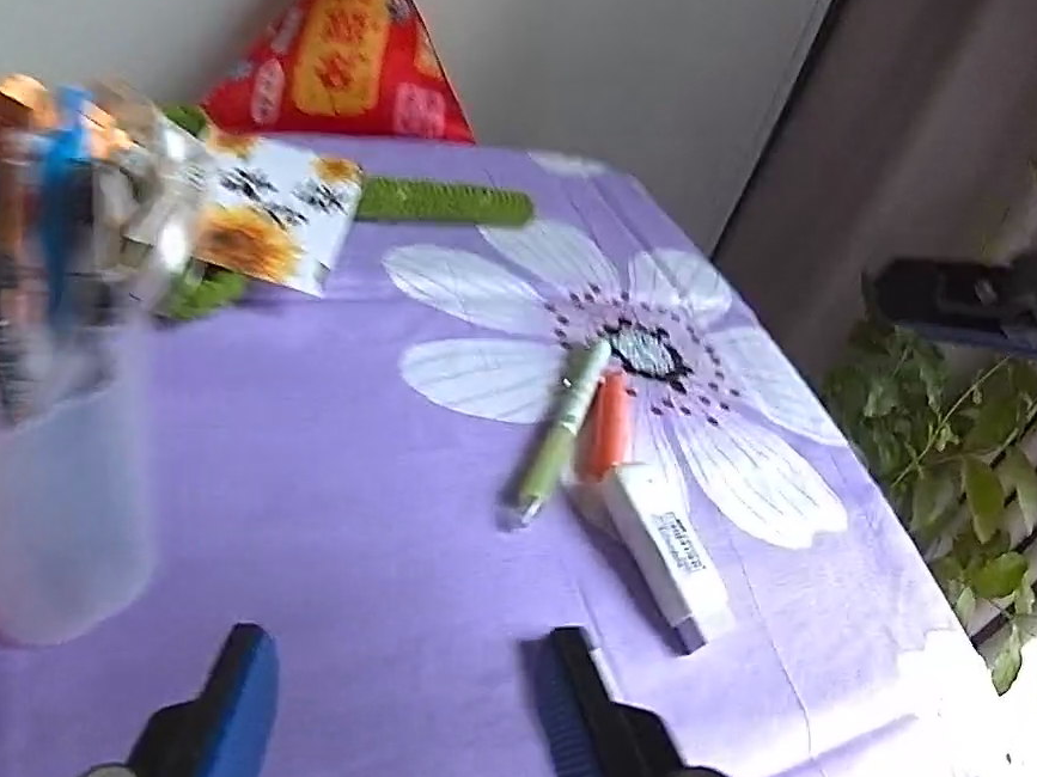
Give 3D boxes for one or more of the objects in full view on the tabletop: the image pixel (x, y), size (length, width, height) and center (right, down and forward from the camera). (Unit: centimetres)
- white tube: [690, 595], [7.2, 2.5, 1.8], [5.6, 6.3, 27.1] cm

